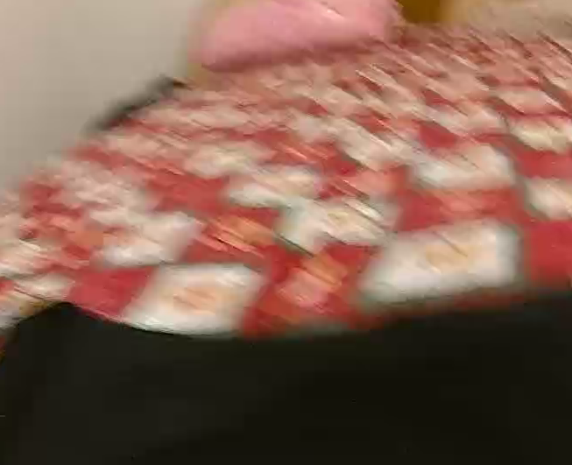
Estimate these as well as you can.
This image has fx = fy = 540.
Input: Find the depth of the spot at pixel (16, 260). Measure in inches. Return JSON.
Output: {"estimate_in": 22.4}
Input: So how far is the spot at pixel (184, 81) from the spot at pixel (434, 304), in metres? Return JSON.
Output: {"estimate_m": 2.044}
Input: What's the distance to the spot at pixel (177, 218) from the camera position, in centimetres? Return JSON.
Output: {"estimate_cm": 51.7}
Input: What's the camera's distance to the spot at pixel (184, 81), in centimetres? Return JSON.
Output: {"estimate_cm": 212.5}
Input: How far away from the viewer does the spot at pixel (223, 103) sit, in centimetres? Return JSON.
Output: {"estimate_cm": 115.6}
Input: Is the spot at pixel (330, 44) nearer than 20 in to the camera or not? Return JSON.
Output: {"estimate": false}
